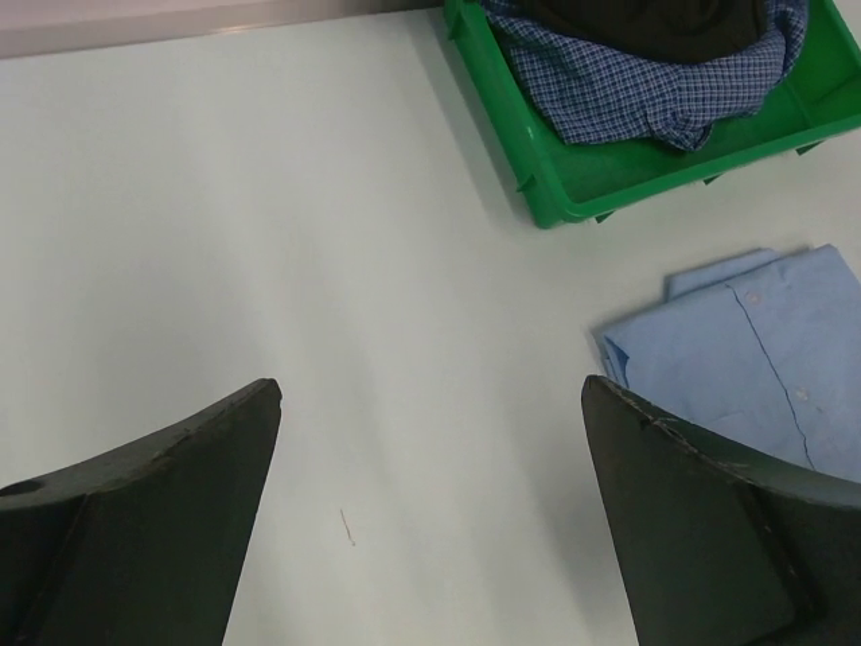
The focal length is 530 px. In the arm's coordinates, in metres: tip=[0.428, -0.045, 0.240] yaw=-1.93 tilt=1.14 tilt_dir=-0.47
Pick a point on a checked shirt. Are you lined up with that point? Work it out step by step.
Checked shirt: pixel (634, 82)
Going straight down, the gripper lands at: (362, 423)
Offset right in the picture ~ 0.212 m
Offset up in the picture ~ 0.276 m
Picture right, in the arm's axes = (cos(yaw), sin(yaw)) = (cos(-1.93), sin(-1.93)) = (-0.352, -0.936)
Picture up, in the arm's axes = (-sin(yaw), cos(yaw)) = (0.936, -0.352)
Move = offset right * picture right + offset up * picture up = 0.212 * (-0.352, -0.936) + 0.276 * (0.936, -0.352) = (0.184, -0.296) m
Goal = tip + move = (0.428, -0.045) + (0.184, -0.296) = (0.612, -0.341) m
Length of the move = sqrt(0.184**2 + (-0.296)**2) = 0.349 m
Lined up (within 0.02 m)? 0.349 >= 0.02, so no
